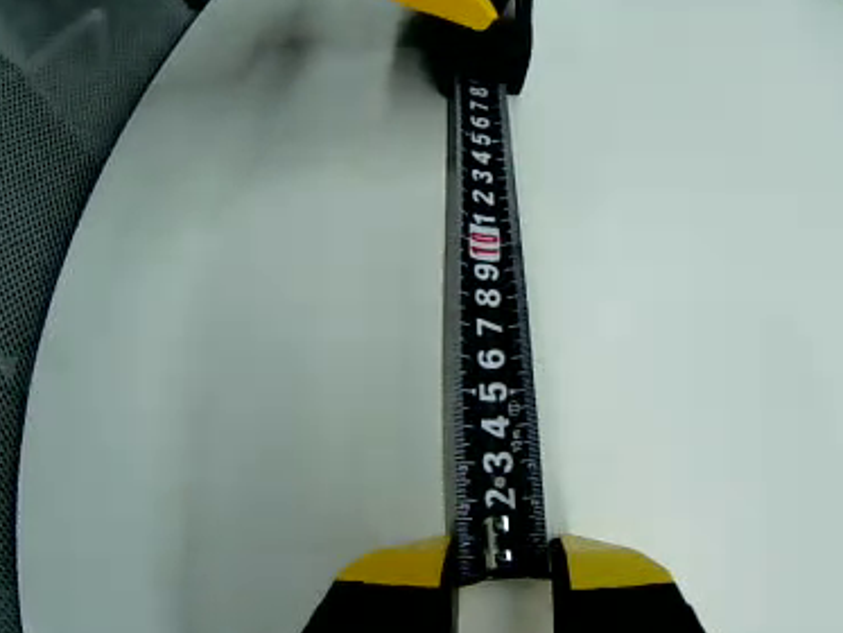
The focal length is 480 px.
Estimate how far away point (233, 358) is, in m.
0.149
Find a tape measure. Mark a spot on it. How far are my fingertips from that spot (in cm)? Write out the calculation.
Where the fingertips would meet: pixel (504, 531), depth ≈ 12.5 cm
Tape measure: pixel (500, 525), depth ≈ 11.3 cm
Ahead = object depth − fingertip depth = 11.3 − 12.5 = -1.2 cm
Right of the fingertips ≈ -0.1 cm
Down from the fingertips ≈ -0.8 cm
Straight-line distance = √(ahead² + right² + down²) = √((-1.2)² + (-0.1)² + (-0.8)²) = 1.4 cm
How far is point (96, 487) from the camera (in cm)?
12.7
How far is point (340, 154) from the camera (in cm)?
18.6
